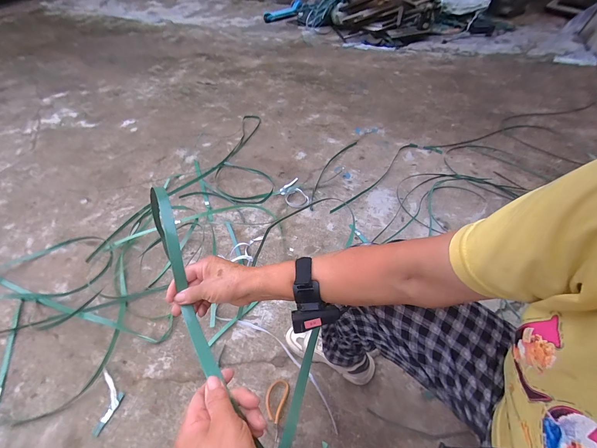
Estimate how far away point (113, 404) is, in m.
0.721
